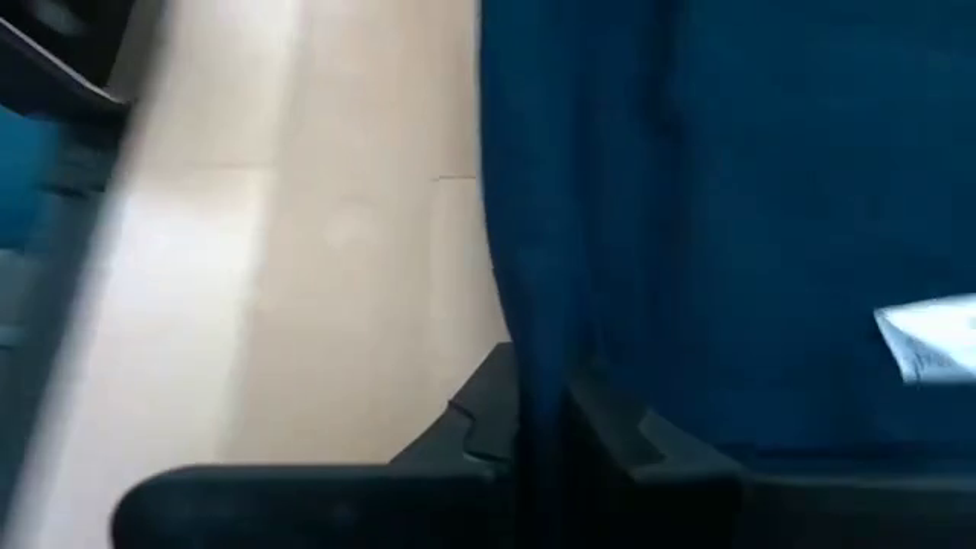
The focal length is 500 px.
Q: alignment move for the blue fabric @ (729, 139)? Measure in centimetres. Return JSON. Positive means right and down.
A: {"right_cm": 5.2, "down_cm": -4.4}
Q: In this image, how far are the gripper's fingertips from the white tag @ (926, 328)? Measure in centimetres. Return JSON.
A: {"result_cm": 9.1}
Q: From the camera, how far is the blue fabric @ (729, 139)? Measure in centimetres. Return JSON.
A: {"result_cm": 12.9}
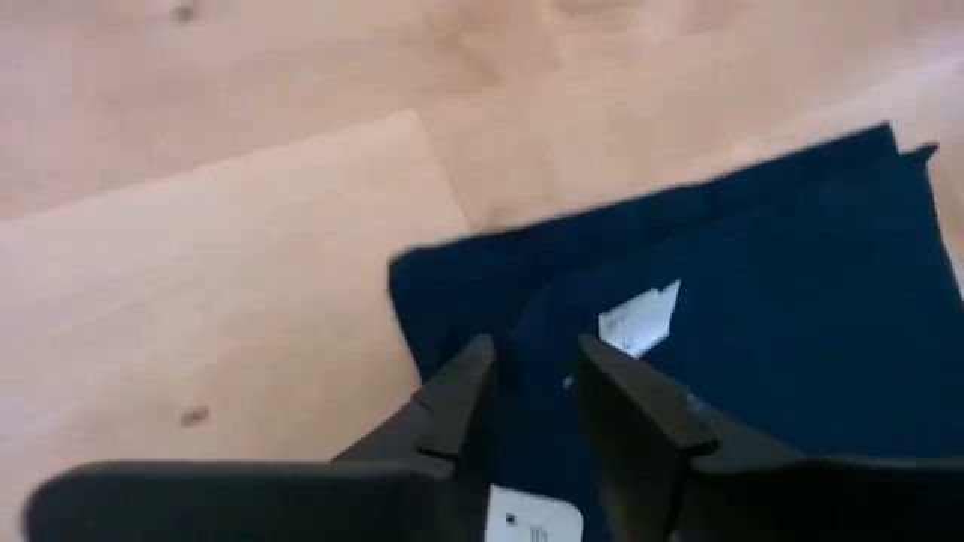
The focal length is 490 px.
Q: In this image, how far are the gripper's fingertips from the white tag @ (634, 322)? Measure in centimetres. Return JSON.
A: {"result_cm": 6.5}
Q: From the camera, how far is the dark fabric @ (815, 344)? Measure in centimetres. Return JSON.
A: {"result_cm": 19.2}
